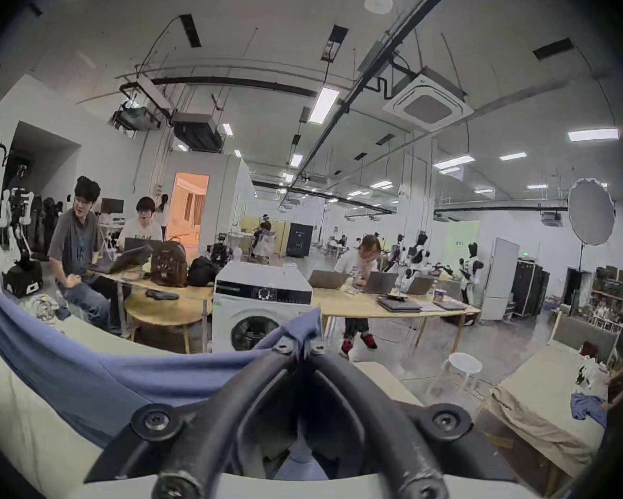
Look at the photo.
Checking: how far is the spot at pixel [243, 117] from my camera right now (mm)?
about 6045 mm
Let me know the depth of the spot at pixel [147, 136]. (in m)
about 3.894 m
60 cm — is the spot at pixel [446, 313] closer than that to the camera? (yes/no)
no
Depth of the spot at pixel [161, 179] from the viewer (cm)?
about 463.8 cm
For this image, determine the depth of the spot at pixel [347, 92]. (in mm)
about 3111 mm
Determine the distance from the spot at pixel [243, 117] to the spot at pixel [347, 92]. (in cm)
about 457.7 cm
